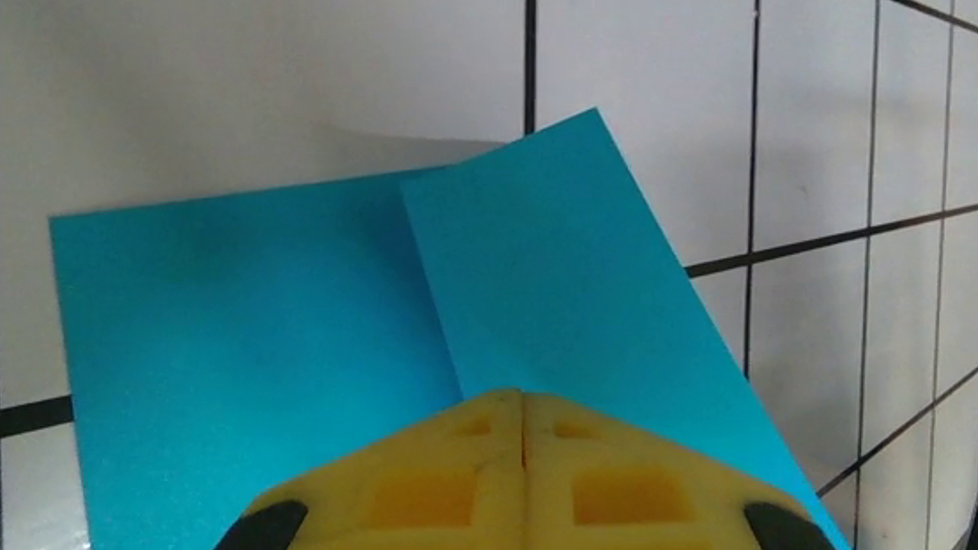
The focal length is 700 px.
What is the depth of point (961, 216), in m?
0.383
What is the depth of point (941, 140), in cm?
35.5
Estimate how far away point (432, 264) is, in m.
0.126
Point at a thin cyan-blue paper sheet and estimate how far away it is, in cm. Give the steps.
Pixel: (253, 336)
Endpoints: (77, 424), (723, 345)
Apparent span = sqrt((723 - 77)^2 + (424 - 345)^2) = 651 px
True span: about 9.8 cm
Distance from the camera = focal length * true span / apparent span = 700 * 9.8 / 651 = 10.5 cm
